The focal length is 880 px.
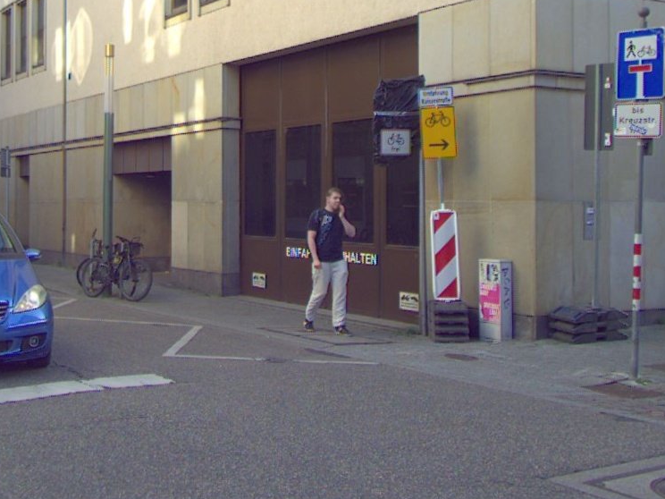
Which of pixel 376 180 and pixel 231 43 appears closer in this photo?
pixel 376 180

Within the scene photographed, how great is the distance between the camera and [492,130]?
1130 centimetres

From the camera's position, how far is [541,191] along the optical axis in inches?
437

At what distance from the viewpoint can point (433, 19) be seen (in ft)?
38.2

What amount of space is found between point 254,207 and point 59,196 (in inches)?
300

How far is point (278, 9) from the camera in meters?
14.4

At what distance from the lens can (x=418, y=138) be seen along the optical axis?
11439 mm

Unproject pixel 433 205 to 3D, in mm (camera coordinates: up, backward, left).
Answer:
(538, -11373, -1195)

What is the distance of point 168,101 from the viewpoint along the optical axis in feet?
56.8

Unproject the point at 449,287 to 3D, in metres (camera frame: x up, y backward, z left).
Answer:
(-0.43, -11.42, -1.36)

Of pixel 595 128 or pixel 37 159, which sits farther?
pixel 37 159

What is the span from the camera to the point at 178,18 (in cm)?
1692

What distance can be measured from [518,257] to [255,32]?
20.6ft

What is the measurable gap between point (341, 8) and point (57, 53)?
1112 cm

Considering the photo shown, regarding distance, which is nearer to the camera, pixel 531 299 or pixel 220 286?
pixel 531 299

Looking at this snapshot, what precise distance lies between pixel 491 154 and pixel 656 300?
2.91 meters

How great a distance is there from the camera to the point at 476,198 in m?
11.5

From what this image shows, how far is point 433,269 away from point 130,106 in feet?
31.3

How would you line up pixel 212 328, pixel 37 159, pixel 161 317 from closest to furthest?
pixel 212 328 → pixel 161 317 → pixel 37 159

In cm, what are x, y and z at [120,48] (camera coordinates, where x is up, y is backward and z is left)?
(426, -1882, 462)

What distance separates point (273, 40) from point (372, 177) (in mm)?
2938

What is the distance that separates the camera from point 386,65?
13.3 meters

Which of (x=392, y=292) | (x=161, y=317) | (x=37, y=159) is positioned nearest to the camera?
(x=161, y=317)
